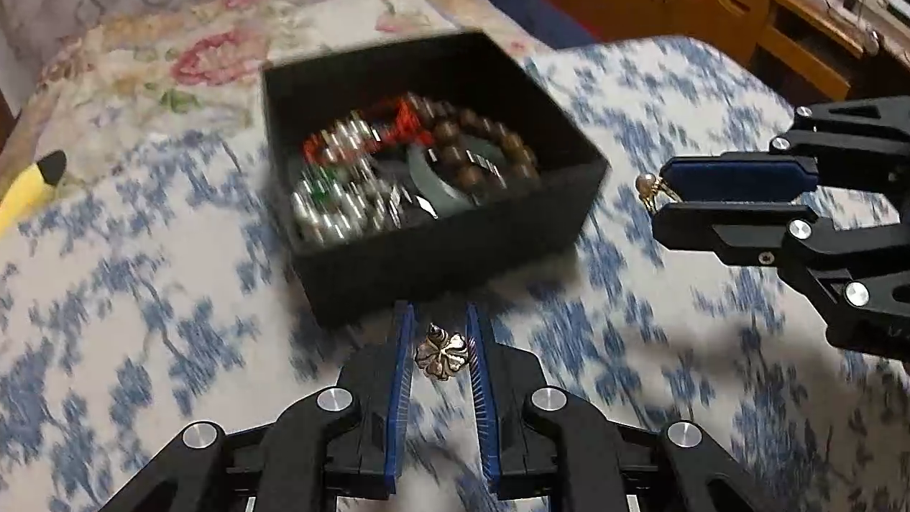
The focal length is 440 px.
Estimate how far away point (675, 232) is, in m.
0.127
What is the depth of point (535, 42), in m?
0.945
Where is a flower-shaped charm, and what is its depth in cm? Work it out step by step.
Position in the image: (440, 354)
Opposite edges: (431, 377), (456, 333)
Apparent span = sqrt((456 - 431)^2 + (377 - 333)^2) = 51 px
Real span ≈ 1.5 cm
Distance from the camera = focal length * real span / apparent span = 440 * 1.5 / 51 = 12.9 cm
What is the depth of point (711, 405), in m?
0.154
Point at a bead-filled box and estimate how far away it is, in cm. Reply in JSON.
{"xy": [428, 162], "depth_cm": 21.0}
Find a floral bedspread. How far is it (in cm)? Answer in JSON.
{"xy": [105, 320], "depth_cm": 16.7}
